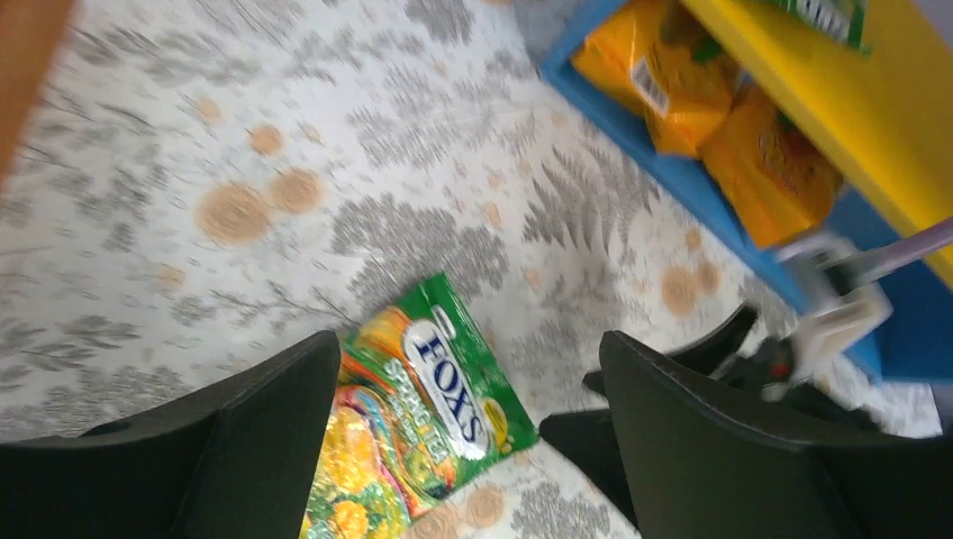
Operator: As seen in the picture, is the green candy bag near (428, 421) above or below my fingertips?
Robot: below
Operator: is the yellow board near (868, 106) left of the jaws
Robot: no
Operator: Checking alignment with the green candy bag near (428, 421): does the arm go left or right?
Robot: left
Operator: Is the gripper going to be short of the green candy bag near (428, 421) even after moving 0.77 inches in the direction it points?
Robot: yes
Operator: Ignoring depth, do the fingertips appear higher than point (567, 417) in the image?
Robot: yes
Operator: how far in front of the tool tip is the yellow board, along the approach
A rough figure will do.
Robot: roughly 9 inches
